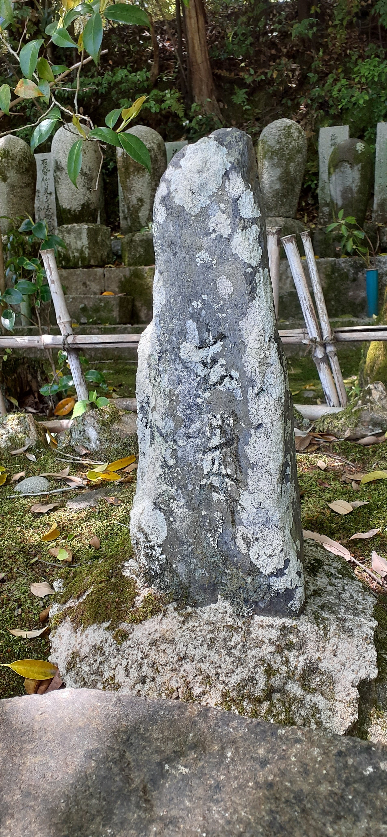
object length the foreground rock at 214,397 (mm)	620
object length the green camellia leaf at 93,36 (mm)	69
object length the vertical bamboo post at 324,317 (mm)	460
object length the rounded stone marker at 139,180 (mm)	435
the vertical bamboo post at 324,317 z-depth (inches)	81.7
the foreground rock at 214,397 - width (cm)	19.9
